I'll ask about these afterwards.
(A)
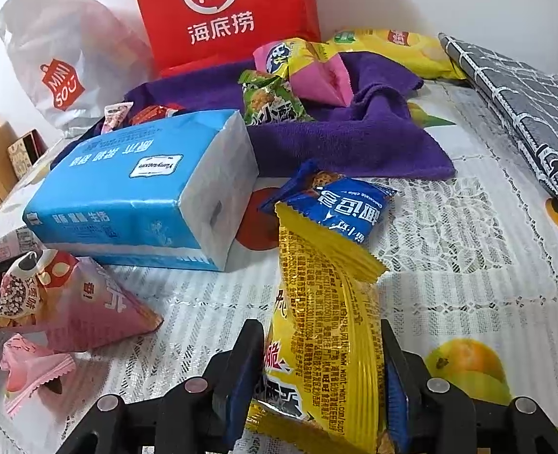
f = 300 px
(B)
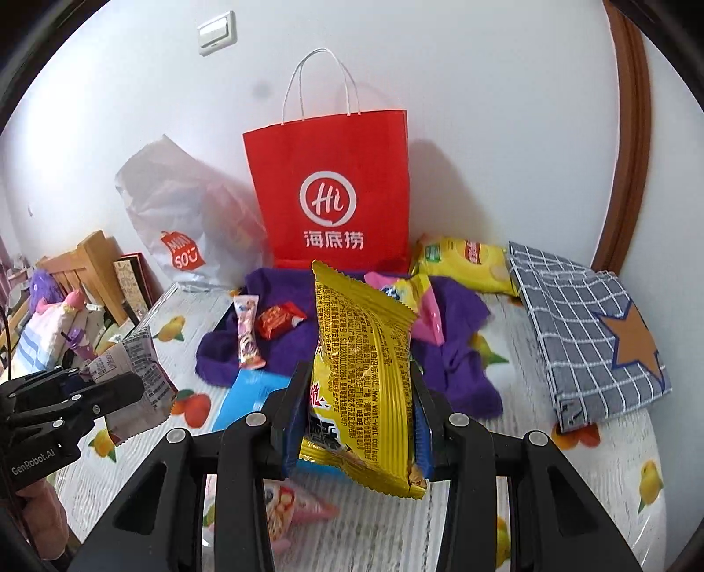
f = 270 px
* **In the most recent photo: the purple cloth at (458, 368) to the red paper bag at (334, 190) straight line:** 28 cm
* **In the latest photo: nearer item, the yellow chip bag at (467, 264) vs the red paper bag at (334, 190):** The red paper bag
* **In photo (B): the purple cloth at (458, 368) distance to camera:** 28 cm
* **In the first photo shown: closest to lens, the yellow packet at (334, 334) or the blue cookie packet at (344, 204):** The yellow packet
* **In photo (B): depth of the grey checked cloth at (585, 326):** 31 cm
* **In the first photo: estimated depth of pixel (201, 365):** 12 cm
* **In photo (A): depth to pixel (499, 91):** 19 cm
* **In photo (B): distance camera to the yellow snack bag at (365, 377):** 8 cm
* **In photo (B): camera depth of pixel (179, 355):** 36 cm
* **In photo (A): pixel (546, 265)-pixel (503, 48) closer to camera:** Pixel (546, 265)
